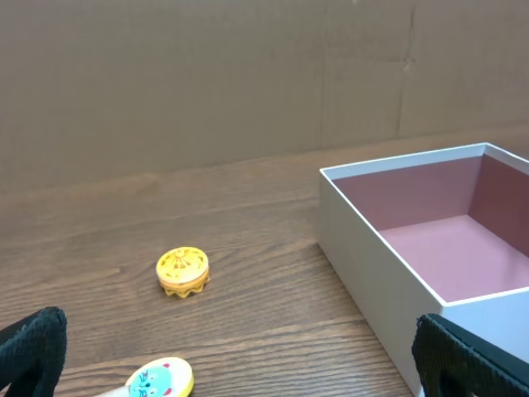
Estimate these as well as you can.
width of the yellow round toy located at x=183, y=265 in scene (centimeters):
5
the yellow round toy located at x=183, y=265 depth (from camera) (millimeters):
348
